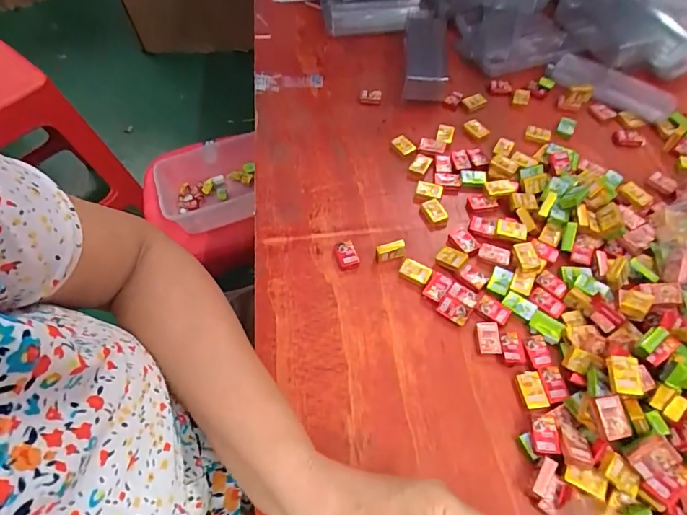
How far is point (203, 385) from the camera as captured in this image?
10.41 inches

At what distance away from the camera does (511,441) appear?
0.299 m

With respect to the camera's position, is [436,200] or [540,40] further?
[540,40]

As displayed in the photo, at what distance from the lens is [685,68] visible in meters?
0.481

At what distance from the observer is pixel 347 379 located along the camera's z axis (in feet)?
1.067

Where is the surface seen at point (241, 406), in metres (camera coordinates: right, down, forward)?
(-0.059, 0.087, 0.248)

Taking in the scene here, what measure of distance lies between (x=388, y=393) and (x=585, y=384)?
142 mm

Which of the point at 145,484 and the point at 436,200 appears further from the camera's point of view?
the point at 436,200

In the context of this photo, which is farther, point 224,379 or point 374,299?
point 374,299

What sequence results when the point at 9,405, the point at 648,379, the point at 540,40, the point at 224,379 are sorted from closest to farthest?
the point at 9,405 → the point at 224,379 → the point at 648,379 → the point at 540,40

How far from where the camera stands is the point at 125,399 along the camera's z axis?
227mm

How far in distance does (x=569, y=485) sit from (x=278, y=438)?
191 millimetres

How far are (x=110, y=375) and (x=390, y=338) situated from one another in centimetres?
20.0

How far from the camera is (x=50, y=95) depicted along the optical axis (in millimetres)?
907

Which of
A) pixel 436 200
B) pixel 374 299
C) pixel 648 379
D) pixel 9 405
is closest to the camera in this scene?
pixel 9 405

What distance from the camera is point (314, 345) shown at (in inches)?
13.51

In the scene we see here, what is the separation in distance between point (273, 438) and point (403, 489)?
7.6 cm

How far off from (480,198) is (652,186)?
0.568 feet

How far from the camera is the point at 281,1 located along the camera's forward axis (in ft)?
2.056

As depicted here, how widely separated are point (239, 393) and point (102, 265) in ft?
0.411

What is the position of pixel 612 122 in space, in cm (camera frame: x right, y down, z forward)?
(29.2, -14.6, 45.8)

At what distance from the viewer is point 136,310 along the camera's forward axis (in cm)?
28.1

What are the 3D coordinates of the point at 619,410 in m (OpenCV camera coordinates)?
(0.177, 0.099, 0.272)
